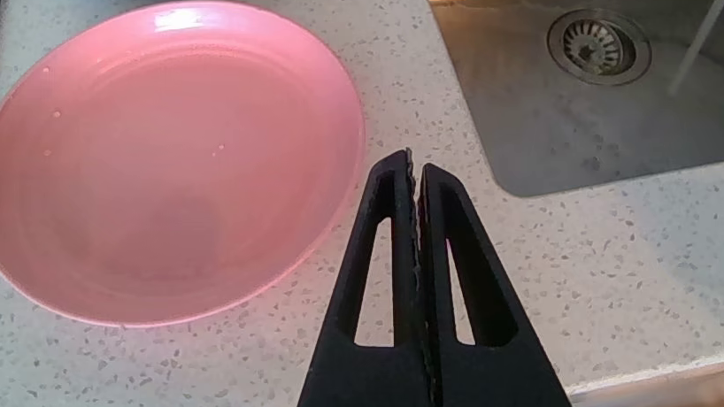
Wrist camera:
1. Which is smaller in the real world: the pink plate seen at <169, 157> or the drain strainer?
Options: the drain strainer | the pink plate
the drain strainer
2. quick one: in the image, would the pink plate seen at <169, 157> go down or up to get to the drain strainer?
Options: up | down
up
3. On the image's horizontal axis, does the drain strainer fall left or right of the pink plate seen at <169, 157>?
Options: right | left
right
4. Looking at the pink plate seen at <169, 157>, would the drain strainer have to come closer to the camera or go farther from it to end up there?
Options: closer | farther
closer
